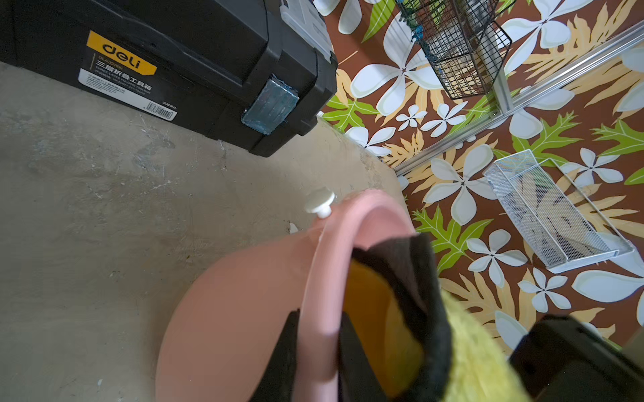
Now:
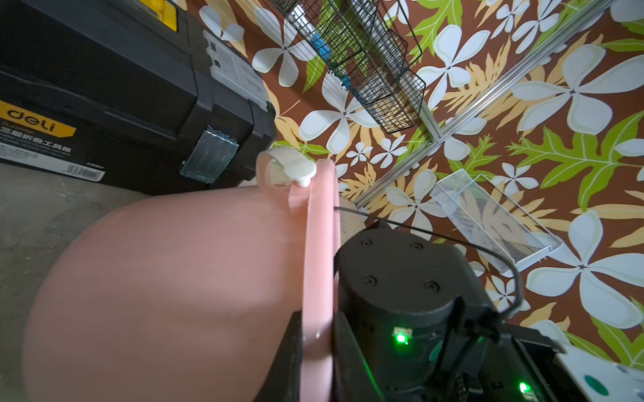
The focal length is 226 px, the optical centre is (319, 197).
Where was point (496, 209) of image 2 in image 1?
[558, 200]
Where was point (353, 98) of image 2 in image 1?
[418, 54]
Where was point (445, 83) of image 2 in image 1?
[534, 41]
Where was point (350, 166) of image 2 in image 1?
[397, 131]
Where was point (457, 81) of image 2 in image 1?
[550, 40]
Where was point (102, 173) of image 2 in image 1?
[174, 113]
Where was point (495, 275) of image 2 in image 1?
[537, 268]
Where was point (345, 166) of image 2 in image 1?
[392, 130]
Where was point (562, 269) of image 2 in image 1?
[623, 277]
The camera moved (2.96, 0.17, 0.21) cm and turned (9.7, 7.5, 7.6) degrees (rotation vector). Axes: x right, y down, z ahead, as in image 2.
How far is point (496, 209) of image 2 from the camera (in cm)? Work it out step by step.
In image 1: (558, 200)
Lens distortion: small
Without the rotation = (558, 200) rotated by (-9.7, -7.5, -7.6) degrees = (505, 209)
Shift in x = 505 − 496 = 9 px, too small to triangulate
Depth ≈ 67.0 cm
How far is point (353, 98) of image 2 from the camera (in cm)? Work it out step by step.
In image 1: (418, 54)
Lens distortion: small, but non-square pixels can throw off triangulation
Depth ≈ 62.5 cm
